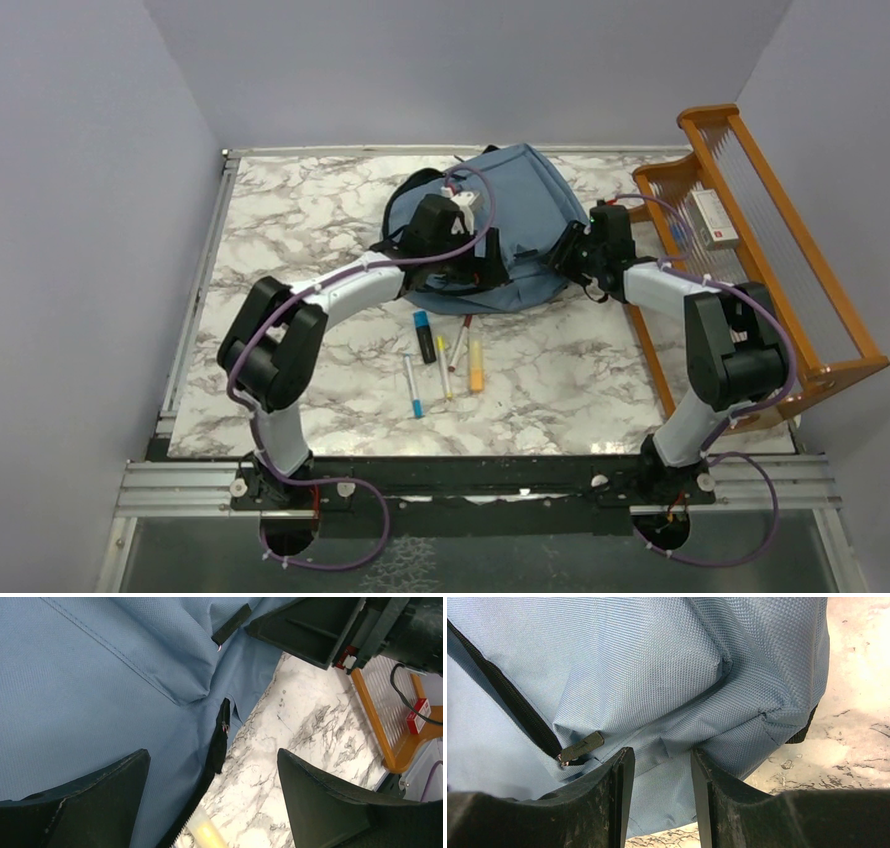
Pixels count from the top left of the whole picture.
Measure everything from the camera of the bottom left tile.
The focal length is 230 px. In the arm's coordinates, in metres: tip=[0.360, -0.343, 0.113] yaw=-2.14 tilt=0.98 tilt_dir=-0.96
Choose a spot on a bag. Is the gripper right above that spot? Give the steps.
Bag: at (104, 675)
Where the gripper would land: (186, 747)
Offset right in the picture ≈ -0.062 m
Offset up in the picture ≈ 0.054 m
Picture right, in the arm's axes = (cos(yaw), sin(yaw)) = (cos(-2.14), sin(-2.14)) = (-0.539, -0.842)
Picture up, in the arm's axes = (-sin(yaw), cos(yaw)) = (0.842, -0.539)
Move = offset right × picture right + offset up × picture up = -0.062 × (-0.539, -0.842) + 0.054 × (0.842, -0.539) = (0.079, 0.023) m
Target = tip + move = (0.360, -0.343) + (0.079, 0.023) = (0.439, -0.320) m
Length of the move = √(0.079² + 0.023²) = 0.082 m
Lined up (within 0.02 m)? 0.082 ≥ 0.02, so no
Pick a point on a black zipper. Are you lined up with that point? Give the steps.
Black zipper: at (222, 733)
Where the gripper would land: (186, 747)
Offset right in the picture ≈ 0.025 m
Offset up in the picture ≈ 0.013 m
Picture right, in the arm's axes = (cos(yaw), sin(yaw)) = (cos(-2.14), sin(-2.14)) = (-0.539, -0.842)
Picture up, in the arm's axes = (-sin(yaw), cos(yaw)) = (0.842, -0.539)
Move = offset right × picture right + offset up × picture up = 0.025 × (-0.539, -0.842) + 0.013 × (0.842, -0.539) = (-0.003, -0.028) m
Target = tip + move = (0.360, -0.343) + (-0.003, -0.028) = (0.357, -0.371) m
Length of the move = √((-0.003)² + (-0.028)²) = 0.028 m
Lined up (within 0.02 m)? 0.028 ≥ 0.02, so no
